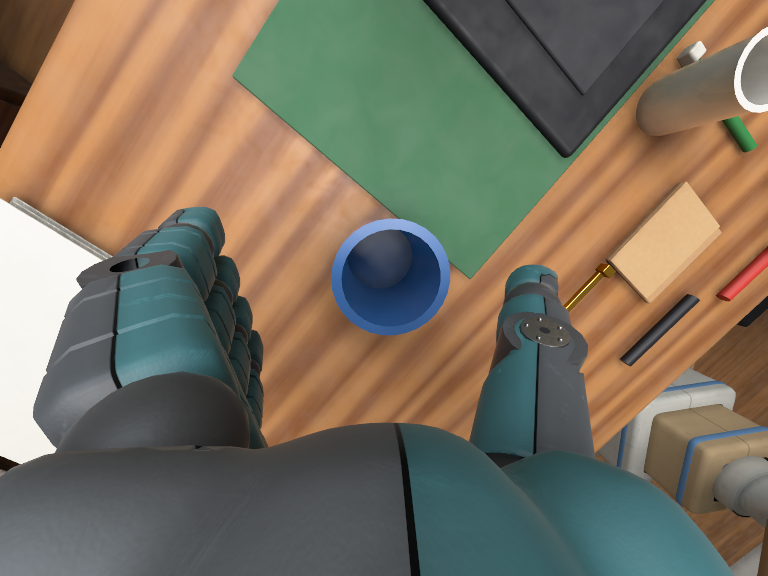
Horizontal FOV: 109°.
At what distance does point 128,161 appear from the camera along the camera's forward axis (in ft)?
0.97

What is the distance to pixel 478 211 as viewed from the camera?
1.114 ft

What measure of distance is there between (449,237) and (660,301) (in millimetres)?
339

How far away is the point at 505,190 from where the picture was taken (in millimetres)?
336

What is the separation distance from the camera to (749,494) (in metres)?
0.54

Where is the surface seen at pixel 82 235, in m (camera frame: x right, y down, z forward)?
(-0.341, -0.059, 0.311)

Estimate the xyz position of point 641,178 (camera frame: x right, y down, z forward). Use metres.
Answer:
(0.331, -0.141, 0.353)

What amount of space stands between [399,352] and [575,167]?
326mm

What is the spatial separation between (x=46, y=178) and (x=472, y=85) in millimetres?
470

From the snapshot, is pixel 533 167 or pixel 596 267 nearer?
pixel 533 167

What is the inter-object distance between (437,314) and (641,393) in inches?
14.80

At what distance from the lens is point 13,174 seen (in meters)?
0.29

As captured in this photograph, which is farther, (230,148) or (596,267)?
(596,267)

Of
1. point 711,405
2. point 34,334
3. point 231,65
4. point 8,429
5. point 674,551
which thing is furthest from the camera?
point 711,405

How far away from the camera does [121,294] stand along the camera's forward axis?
67 mm

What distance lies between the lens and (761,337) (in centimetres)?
137.6

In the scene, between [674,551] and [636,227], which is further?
[636,227]

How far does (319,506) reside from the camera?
2.5 cm

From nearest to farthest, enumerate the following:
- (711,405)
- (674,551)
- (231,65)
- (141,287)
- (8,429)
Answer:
1. (674,551)
2. (141,287)
3. (231,65)
4. (8,429)
5. (711,405)

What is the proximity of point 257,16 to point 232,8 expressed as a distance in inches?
0.93

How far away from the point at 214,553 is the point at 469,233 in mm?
356

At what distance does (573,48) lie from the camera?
0.29 meters

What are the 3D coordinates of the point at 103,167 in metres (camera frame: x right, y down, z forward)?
(-0.302, -0.130, 0.295)
